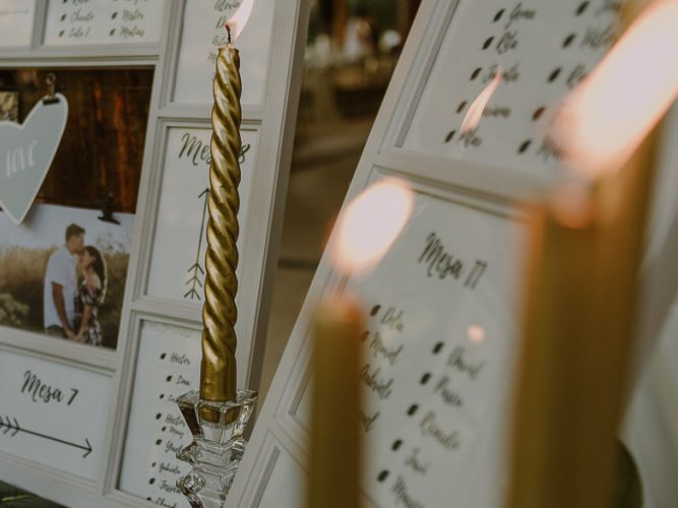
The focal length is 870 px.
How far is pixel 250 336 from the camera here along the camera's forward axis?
0.86 m

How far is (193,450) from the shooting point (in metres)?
0.75

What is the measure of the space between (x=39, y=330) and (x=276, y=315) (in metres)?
2.66

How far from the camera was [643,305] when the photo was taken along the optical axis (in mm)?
339

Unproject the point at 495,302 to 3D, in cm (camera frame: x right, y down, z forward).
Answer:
(8, 2, 45)

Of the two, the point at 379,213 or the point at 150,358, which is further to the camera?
the point at 150,358

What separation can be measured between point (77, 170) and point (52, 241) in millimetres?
96

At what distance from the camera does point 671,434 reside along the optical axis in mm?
1404

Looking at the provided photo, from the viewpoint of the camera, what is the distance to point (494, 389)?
0.43 meters

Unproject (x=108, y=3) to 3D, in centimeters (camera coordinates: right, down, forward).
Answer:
(-28, -30, 104)

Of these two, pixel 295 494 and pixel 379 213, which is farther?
pixel 295 494

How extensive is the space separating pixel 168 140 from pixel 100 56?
0.15m

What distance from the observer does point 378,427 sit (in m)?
0.52

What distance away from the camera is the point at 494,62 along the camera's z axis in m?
0.53

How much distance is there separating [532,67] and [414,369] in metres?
0.18

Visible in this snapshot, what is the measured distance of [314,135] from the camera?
33.8 feet

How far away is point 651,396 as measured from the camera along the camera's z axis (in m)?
1.41

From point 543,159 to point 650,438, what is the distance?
1.10 m

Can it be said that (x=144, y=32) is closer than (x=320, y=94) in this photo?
Yes

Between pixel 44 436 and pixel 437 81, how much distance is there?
68cm

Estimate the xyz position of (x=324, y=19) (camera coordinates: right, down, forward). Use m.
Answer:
(-0.25, -4.12, 15.31)

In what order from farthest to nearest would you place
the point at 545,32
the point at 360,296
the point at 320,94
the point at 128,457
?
the point at 320,94, the point at 128,457, the point at 360,296, the point at 545,32

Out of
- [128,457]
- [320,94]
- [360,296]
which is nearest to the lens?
[360,296]
